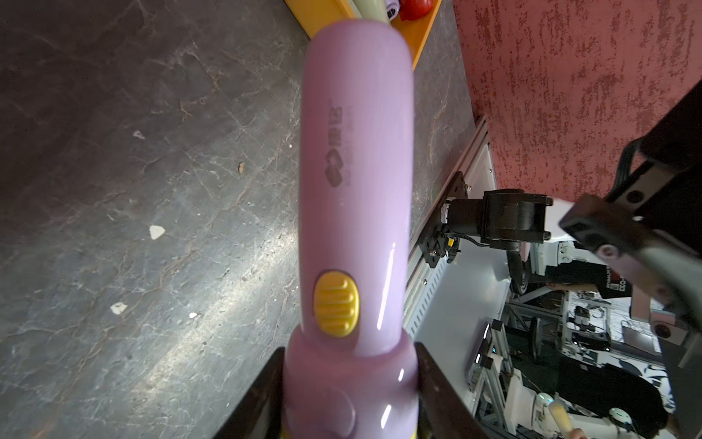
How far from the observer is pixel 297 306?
9.89 inches

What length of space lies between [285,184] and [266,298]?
10.1 cm

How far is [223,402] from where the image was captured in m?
0.203

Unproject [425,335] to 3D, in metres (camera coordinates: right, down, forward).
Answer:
(0.143, 0.203, 0.455)

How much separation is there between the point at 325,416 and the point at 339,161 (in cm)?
6.3

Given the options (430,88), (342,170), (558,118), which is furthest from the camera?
(558,118)

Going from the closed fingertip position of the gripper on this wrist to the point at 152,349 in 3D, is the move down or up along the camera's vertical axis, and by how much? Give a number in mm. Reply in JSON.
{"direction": "down", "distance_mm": 34}

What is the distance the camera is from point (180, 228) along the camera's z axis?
0.178m

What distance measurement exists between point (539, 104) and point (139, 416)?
773 mm

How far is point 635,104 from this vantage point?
0.466 metres

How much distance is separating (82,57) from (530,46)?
26.57 inches

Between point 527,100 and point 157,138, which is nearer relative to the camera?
point 157,138

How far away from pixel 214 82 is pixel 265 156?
6.2 cm

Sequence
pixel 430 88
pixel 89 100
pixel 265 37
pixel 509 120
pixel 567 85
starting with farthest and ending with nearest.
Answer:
pixel 509 120, pixel 567 85, pixel 430 88, pixel 265 37, pixel 89 100

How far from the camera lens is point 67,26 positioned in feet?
0.445

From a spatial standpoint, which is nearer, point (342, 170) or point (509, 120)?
point (342, 170)

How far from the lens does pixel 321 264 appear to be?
0.223 feet

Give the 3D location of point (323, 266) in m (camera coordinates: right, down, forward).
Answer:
(-0.007, 0.013, 0.068)

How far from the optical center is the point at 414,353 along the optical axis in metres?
0.075

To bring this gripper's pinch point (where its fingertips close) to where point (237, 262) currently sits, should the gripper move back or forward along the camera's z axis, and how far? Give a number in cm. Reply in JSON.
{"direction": "forward", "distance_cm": 11.2}

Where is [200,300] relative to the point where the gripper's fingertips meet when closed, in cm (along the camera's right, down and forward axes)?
(-11.3, 0.9, 9.3)

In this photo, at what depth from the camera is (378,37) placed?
2.51 inches

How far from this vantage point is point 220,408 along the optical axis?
20.2 cm

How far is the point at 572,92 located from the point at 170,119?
2.279 ft

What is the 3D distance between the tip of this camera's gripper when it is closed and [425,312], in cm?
39.0

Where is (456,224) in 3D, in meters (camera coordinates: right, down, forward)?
(0.184, 0.011, 0.419)

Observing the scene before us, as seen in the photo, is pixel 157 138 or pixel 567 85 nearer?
pixel 157 138
